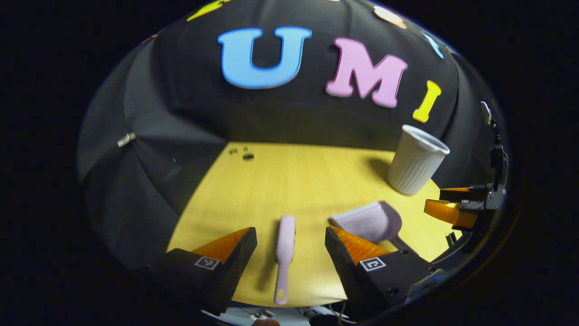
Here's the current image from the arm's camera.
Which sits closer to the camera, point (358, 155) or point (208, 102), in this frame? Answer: point (208, 102)
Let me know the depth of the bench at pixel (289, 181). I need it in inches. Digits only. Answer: 19.8
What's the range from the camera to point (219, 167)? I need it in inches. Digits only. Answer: 22.4
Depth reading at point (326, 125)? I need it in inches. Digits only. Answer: 23.0
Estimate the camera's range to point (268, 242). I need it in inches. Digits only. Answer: 12.0
